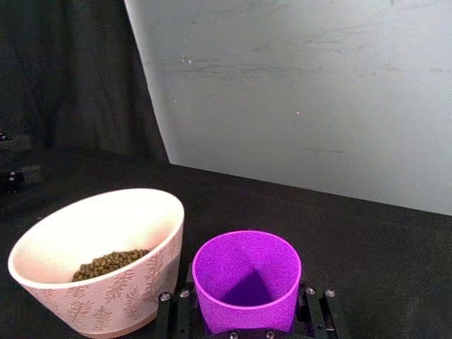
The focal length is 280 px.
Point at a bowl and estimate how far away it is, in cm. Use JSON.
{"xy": [106, 306], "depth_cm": 18.3}
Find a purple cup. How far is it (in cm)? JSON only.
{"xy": [247, 271], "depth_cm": 16.2}
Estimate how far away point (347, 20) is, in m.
0.554
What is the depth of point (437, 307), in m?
0.224
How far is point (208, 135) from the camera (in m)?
0.871
